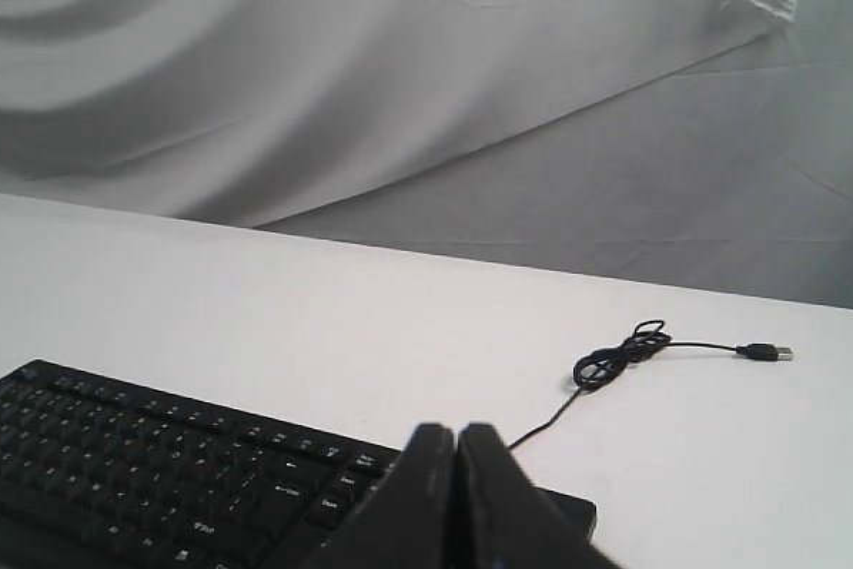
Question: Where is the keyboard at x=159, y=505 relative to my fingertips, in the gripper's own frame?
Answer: Left 6.2 inches / down 6.3 inches / forward 9.1 inches

